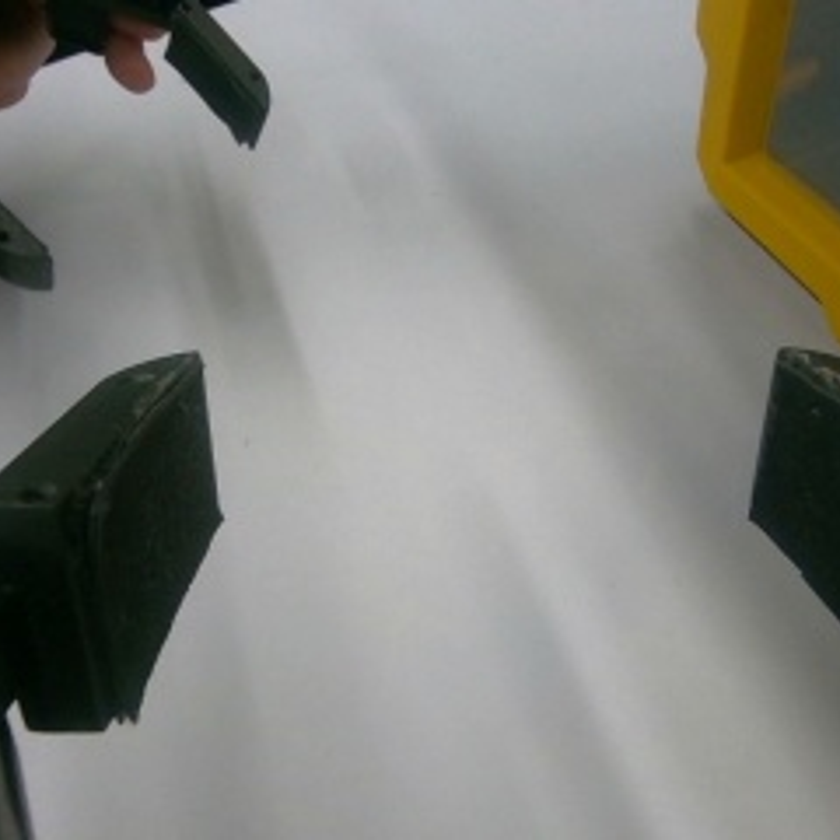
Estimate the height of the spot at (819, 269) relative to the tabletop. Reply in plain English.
Relative to the tabletop, the height of the spot at (819, 269) is 2.0 centimeters.
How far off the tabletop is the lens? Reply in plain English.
The lens's height over the tabletop is 19.2 centimeters.
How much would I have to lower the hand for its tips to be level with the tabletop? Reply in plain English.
The tool tip's height over the tabletop is 9.6 centimeters.
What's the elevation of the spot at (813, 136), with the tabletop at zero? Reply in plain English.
Measured up from the tabletop, the spot at (813, 136) is at 4.5 centimeters.
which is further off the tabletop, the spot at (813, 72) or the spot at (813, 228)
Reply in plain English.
The one that's higher is the spot at (813, 72).
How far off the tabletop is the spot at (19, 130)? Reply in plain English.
Relative to the tabletop, the height of the spot at (19, 130) is 0.0 centimeters.
